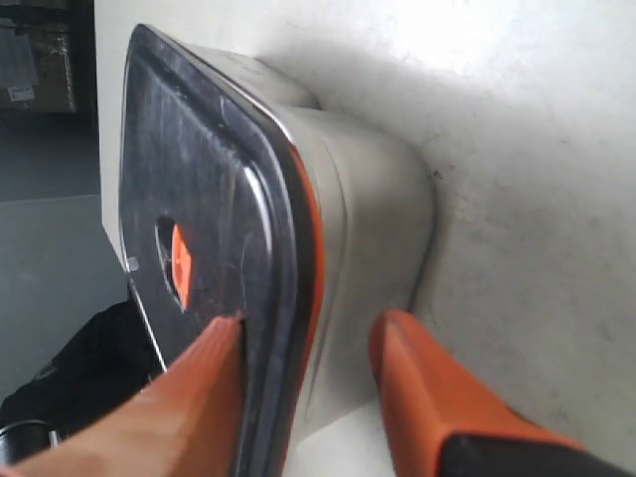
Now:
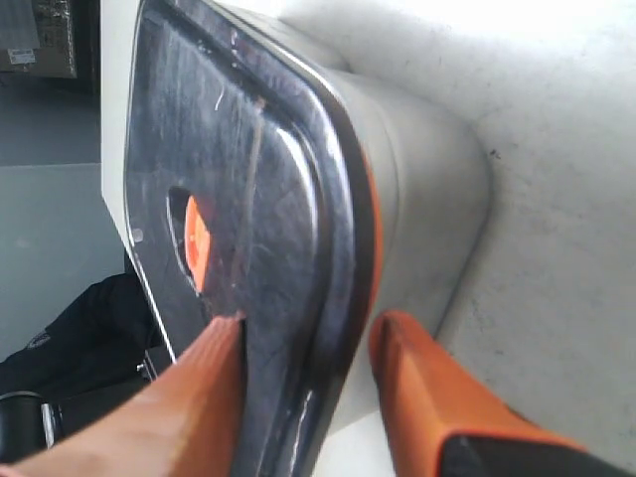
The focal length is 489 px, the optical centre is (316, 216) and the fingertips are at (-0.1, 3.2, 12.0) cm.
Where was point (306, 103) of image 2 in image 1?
[258, 143]
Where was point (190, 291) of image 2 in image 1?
[177, 309]
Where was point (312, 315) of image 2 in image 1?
[269, 322]
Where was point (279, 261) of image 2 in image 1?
[244, 277]
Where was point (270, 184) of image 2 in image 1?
[235, 211]
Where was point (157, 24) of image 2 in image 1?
[143, 70]
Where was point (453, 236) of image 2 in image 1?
[401, 247]
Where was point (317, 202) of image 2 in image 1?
[270, 225]
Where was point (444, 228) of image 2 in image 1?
[392, 241]
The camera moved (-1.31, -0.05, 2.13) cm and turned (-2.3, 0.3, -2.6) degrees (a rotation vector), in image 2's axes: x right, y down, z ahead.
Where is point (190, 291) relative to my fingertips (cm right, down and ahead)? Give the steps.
Same point in image 1: (177, 309)
Lens distortion: small, but there's too little parallax to triangulate reliably
Depth by eye ≈ 20.3 cm
Right of the camera = (x - centre x) × depth / focal length = (190 - 316) × 20.3 / 489 = -5.2 cm
Down from the camera = (y - centre y) × depth / focal length = (291 - 216) × 20.3 / 489 = 3.1 cm
Offset = (right, down, depth) - fingertips = (-5.2, 3.1, 20.3) - (-0.1, 3.2, 12.0) = (-5.1, -0.1, 8.3) cm
Would the fingertips close on that exact spot? no
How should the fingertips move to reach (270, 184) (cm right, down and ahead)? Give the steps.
Same point in image 1: (235, 211)
Lens distortion: small
Without the rotation = (235, 211) rotated by (2.3, -0.3, 2.6) degrees = (233, 188)
Parallax in x = 233 - 270 = -37 px
Pixels from centre = 233 - 316 = -83 px
Depth = (focal length × move right - pixels from centre × move ahead) / parallax = (489 × (-1.31) - (-83) × 2.13) / (-37) = (-640.59 - (-176.79)) / (-37) = -463.8 / (-37) = 12.5 cm
Right of the camera = (x - centre x) × depth / focal length = (270 - 316) × 12.5 / 489 = -1.2 cm
Down from the camera = (y - centre y) × depth / focal length = (184 - 216) × 12.5 / 489 = -0.8 cm
Offset = (right, down, depth) - fingertips = (-1.2, -0.8, 12.5) - (-0.1, 3.2, 12.0) = (-1.1, -4.0, 0.5) cm
Would the fingertips close on that exact spot? no
